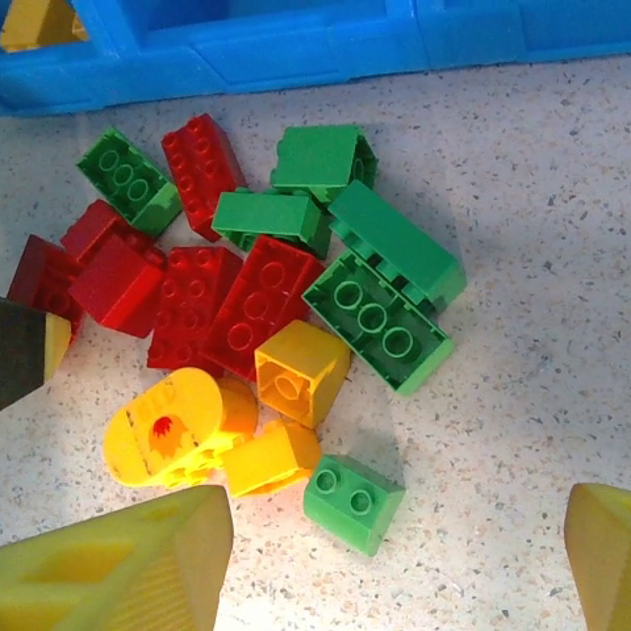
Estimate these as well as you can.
To bring the green sloped brick located at 368,224 to the small green brick located at 129,180, is the motion to the right or to the left in the image? -> Left
To put the green sloped brick located at 368,224 where the blue tray located at 153,49 is, should it go right or left in the photo? -> Left
Vertical direction only, in the image: which way is the blue tray located at 153,49 from the green sloped brick located at 368,224, up or down? -> Up
Does the green sloped brick located at 368,224 have a width above 4 centimeters? (yes/no) -> No
Quick one: in the image, is the small green brick located at 129,180 down or up from the blue tray located at 153,49? -> Down
